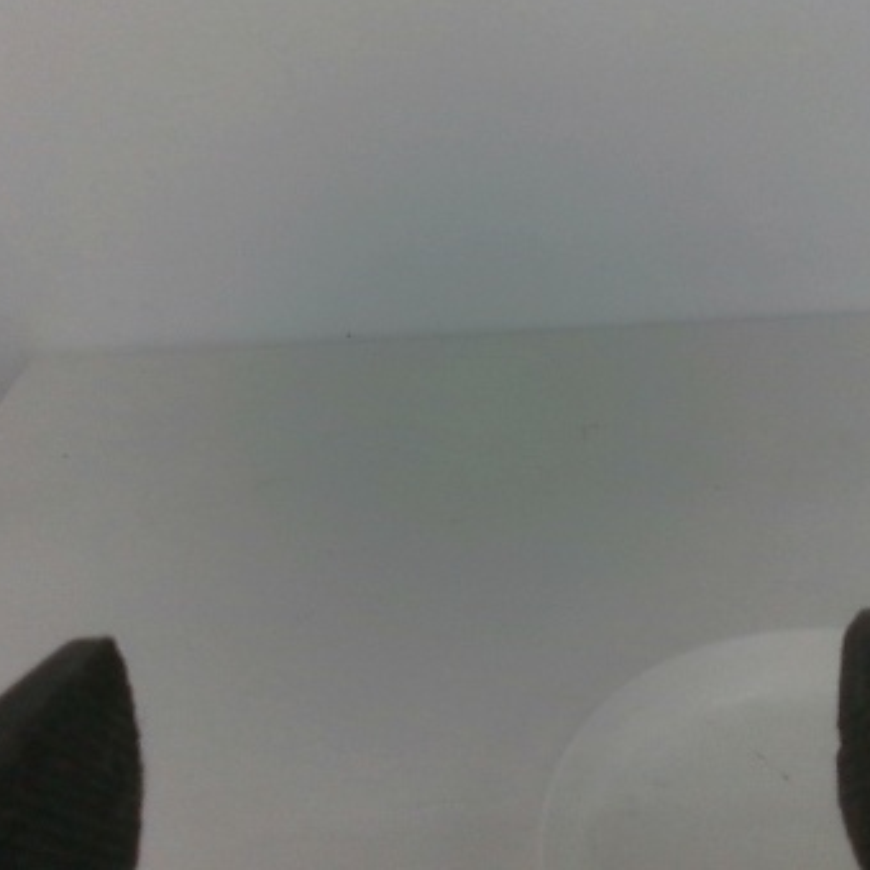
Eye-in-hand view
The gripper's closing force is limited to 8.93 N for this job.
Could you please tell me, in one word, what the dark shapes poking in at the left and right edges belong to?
Gripper
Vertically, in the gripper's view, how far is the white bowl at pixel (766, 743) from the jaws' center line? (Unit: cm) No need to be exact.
15 down
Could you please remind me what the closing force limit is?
The closing force limit is 8.93 N.
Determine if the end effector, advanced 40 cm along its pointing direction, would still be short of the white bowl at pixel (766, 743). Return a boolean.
false
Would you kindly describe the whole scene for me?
A pale, mostly empty surface meets a plain light wall or panel behind it. A round white dish is partly visible at the lower right, and two dark gripper fingers reach in from the left and right edges. The picture is dim and slightly blurry, with a few small marks on the surface.
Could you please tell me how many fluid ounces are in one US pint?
There are 16 US fluid ounces in one US pint.
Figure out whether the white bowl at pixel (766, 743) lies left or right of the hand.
right
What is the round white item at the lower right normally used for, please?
Holding or serving food
